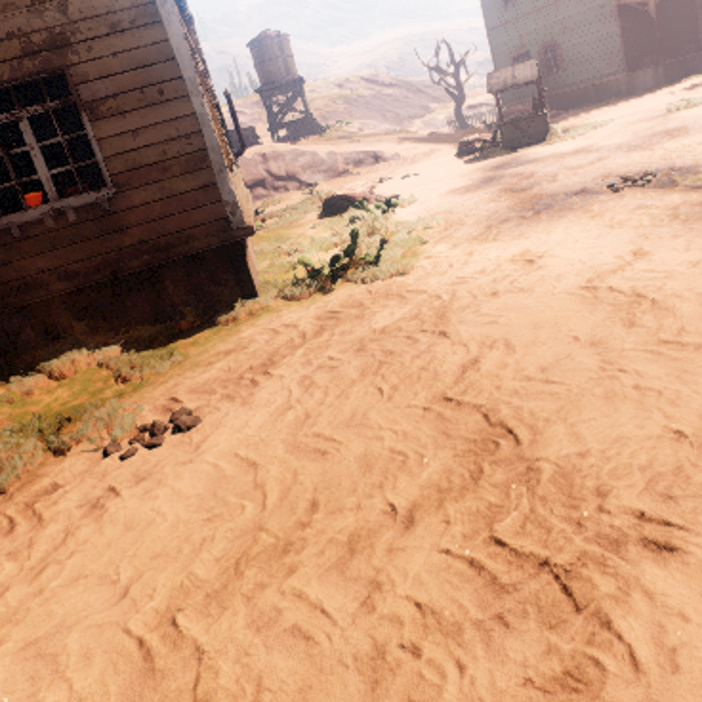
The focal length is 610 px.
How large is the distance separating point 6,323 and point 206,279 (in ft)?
8.08

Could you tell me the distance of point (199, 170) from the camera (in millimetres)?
7311

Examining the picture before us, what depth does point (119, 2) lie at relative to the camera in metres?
6.60

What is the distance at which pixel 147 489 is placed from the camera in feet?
13.2

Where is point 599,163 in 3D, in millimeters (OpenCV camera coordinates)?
(4663, -3561, 11029)

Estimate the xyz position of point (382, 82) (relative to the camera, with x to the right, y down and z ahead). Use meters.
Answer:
(3.08, -26.41, 57.18)

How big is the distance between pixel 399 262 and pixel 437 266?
78 cm

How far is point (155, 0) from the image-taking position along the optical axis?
6660 millimetres

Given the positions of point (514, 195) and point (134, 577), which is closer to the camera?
point (134, 577)

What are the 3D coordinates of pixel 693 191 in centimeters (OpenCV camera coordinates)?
(413, -195, 712)

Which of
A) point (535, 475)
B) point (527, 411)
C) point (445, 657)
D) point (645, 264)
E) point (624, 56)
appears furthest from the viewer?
point (624, 56)

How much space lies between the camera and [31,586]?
3.33 metres

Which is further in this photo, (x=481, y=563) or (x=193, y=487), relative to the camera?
(x=193, y=487)

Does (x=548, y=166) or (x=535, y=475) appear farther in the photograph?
(x=548, y=166)

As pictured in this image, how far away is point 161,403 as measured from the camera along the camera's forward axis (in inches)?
214

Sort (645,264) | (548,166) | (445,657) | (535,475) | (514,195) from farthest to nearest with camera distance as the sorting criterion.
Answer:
(548,166) → (514,195) → (645,264) → (535,475) → (445,657)

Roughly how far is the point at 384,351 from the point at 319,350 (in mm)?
777

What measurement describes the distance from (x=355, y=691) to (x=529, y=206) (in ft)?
26.4

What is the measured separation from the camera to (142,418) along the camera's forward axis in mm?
5245

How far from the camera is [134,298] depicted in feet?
25.4

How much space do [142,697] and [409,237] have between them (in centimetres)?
704

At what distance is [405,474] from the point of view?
10.8 feet

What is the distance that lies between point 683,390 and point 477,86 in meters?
66.7
